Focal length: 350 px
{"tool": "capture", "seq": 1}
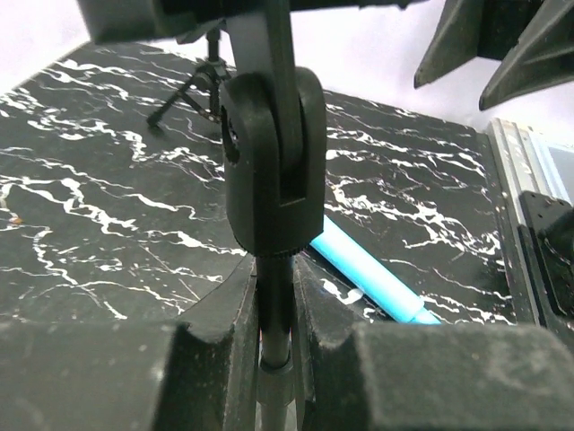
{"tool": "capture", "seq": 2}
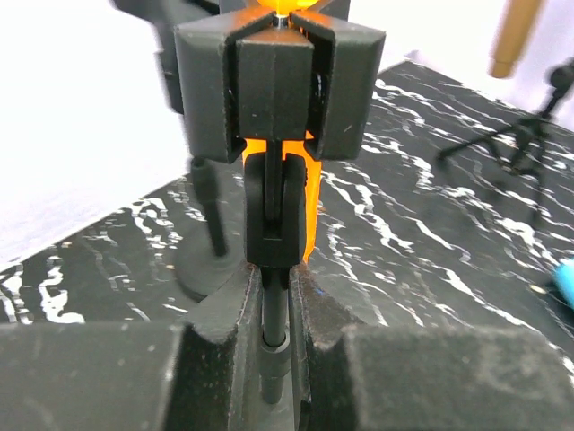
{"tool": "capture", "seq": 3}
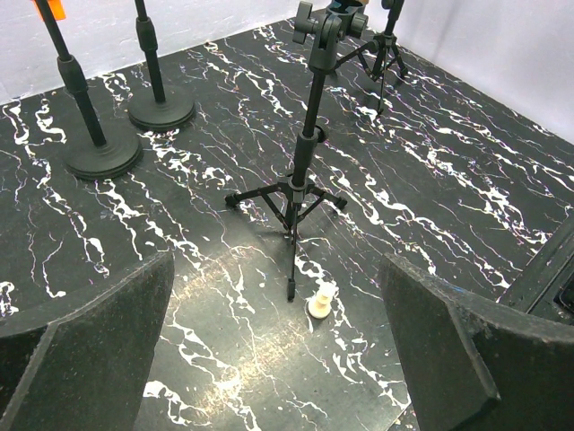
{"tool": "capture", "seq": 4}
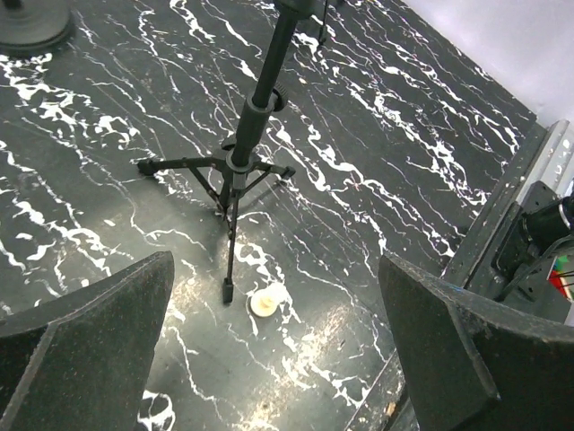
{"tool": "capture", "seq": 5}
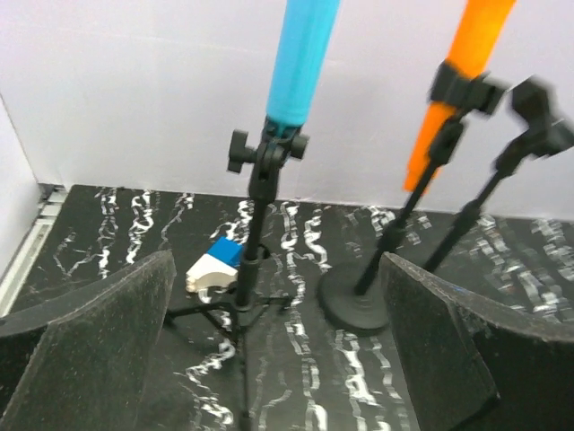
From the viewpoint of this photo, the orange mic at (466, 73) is 300 millimeters away.
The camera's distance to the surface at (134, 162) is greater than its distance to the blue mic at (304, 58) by 303 millimeters.
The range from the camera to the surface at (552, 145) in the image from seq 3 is 633 millimeters.
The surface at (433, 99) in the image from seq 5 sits 307 millimeters from the camera.
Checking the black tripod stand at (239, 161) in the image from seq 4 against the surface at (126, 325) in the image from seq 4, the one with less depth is the surface at (126, 325) in the image from seq 4.
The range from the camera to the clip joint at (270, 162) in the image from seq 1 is 73 millimeters.
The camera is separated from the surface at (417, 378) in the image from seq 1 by 31 millimeters.
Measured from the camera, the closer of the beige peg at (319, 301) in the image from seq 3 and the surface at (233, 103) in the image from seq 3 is the beige peg at (319, 301) in the image from seq 3.
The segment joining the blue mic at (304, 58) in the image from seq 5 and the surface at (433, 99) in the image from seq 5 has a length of 143 millimeters.
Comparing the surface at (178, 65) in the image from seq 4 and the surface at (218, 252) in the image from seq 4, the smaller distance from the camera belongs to the surface at (218, 252) in the image from seq 4.
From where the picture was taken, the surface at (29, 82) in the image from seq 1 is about 521 millimeters away.
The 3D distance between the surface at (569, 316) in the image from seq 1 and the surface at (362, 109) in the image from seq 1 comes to 404 millimeters.
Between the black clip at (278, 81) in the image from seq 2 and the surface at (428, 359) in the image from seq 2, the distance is 55 millimeters.
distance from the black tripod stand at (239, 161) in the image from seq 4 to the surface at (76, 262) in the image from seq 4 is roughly 174 millimeters
